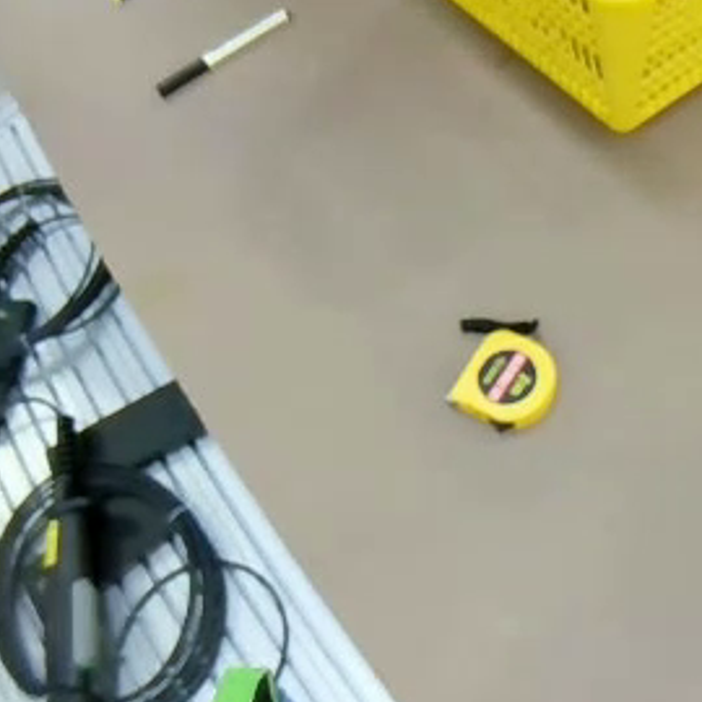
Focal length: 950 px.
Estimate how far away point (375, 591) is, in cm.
61.0
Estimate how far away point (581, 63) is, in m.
0.645
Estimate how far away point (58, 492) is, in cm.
80.2
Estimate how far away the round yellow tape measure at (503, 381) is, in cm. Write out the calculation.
Actual span ≈ 7.2 cm
Edge pixels: (503, 323), (503, 427)
Span in the image = 427 − 323 = 104 px
Depth = focal length × actual span ÷ span in the image = 950 × 7.2 ÷ 104 = 65.8 cm
